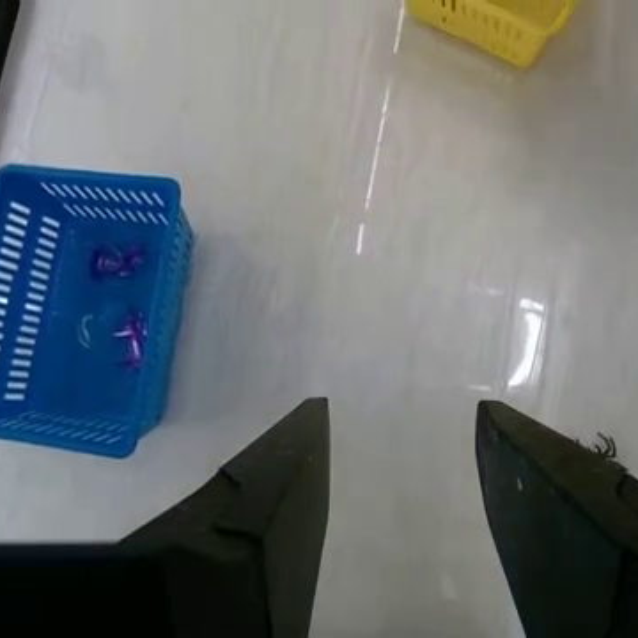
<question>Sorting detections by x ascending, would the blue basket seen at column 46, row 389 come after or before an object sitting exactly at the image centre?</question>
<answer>Before</answer>
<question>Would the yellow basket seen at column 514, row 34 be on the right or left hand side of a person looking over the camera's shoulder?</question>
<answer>Right</answer>
